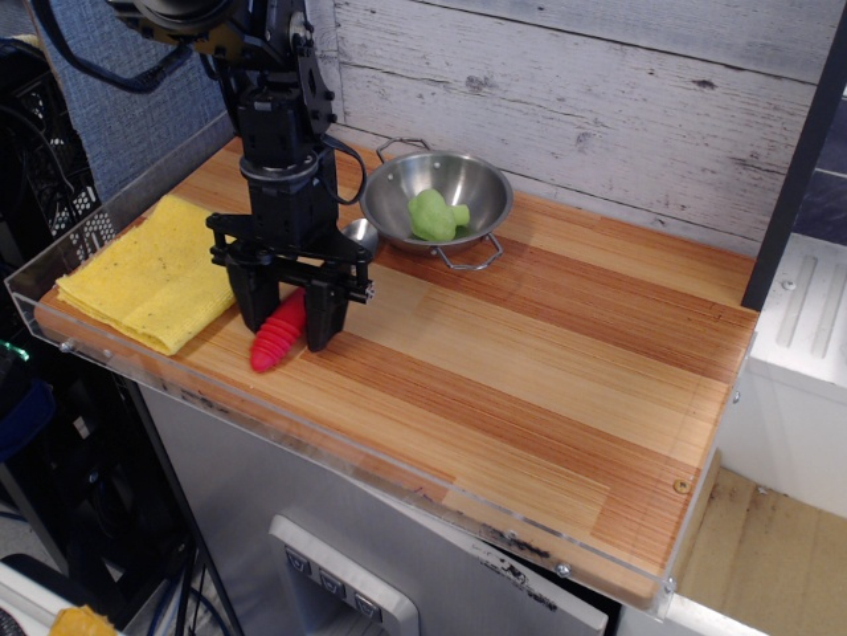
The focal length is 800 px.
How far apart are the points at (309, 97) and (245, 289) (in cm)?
12.4
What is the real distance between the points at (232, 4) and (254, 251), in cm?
18.3
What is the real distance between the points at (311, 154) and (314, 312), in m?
0.09
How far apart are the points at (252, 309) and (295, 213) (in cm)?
7.6
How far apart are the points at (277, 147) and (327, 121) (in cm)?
3.5
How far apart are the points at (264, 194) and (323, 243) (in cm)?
4.1
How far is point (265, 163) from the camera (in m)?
0.40
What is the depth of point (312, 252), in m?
0.43
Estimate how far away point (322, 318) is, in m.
0.44
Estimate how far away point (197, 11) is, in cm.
29.1
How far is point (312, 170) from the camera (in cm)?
41.0
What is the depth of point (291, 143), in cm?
39.5
